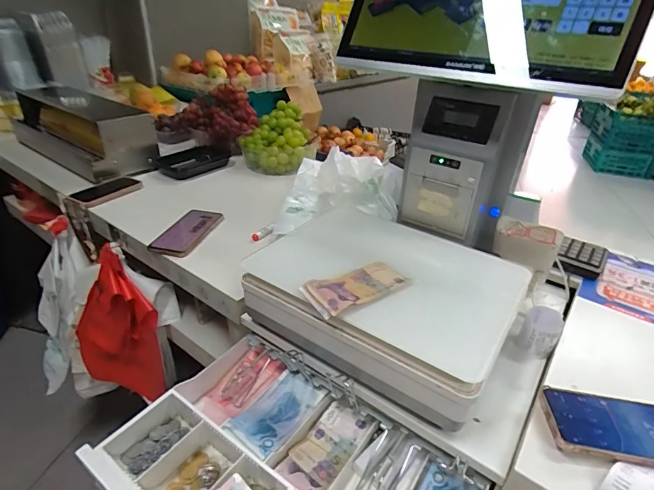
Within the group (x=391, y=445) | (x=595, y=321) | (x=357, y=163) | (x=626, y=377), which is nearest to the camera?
(x=391, y=445)

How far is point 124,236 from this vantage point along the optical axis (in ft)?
2.575

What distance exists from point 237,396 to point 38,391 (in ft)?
4.061

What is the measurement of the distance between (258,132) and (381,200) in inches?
20.85

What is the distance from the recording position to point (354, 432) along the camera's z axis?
50.9 cm

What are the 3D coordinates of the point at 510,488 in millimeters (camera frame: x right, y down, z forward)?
(191, 254, 410)

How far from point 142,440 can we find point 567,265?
0.717 metres

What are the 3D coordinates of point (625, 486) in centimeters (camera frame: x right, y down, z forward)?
(28.0, 22.7, 37.0)

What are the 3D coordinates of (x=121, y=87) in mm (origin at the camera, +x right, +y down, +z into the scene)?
(-925, -710, 1777)

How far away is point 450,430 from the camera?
43.1 centimetres

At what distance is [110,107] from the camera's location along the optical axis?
3.688ft

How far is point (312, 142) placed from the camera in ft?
3.754

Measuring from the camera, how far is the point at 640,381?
1.764 ft

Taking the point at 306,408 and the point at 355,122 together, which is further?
the point at 355,122

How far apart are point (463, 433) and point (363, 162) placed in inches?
24.91

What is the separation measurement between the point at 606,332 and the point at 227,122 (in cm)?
104.6

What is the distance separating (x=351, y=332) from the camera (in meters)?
0.459

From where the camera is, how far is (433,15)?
57.6 centimetres

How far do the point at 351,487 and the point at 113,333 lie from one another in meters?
0.660

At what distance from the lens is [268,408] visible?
1.731ft

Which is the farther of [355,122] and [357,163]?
[355,122]

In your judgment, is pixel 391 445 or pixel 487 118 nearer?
pixel 391 445

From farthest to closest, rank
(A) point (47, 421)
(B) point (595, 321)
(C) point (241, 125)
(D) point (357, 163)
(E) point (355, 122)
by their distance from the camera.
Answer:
(E) point (355, 122)
(A) point (47, 421)
(C) point (241, 125)
(D) point (357, 163)
(B) point (595, 321)
